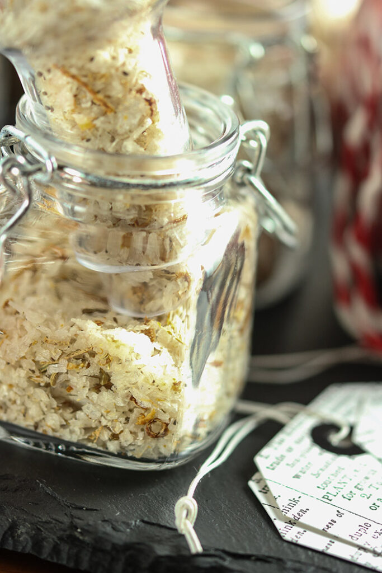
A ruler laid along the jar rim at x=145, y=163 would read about 5.3 cm.
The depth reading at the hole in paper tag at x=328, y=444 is 31.1 cm.
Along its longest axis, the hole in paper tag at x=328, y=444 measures 1.6 cm.
